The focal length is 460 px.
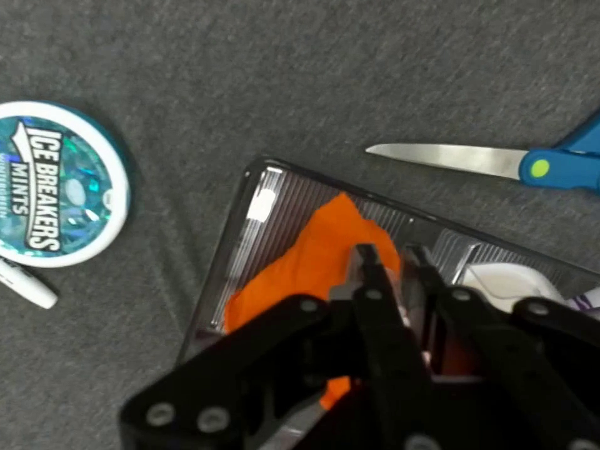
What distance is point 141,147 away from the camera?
0.227 meters

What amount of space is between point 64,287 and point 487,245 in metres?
0.237

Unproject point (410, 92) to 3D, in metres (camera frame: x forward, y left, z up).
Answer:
(0.230, -0.056, 0.067)

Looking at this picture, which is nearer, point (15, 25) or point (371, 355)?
point (371, 355)

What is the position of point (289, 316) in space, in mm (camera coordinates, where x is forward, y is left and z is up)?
(114, 3, -23)

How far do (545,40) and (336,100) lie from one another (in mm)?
109

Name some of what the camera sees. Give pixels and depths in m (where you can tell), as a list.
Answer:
- mint tin (36,187): 0.213 m
- clear container (274,230)

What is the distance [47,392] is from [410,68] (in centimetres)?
27.2

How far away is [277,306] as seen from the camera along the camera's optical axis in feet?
0.395

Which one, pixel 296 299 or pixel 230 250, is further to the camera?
pixel 230 250

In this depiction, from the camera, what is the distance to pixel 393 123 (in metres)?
0.235

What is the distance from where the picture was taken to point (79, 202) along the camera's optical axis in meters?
0.217

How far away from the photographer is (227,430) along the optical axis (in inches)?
3.35

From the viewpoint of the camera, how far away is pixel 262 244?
0.822 feet

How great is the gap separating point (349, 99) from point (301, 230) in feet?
0.238

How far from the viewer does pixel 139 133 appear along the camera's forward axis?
0.225 metres

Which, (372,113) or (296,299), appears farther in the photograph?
(372,113)

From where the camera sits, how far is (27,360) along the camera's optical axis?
26.4 centimetres
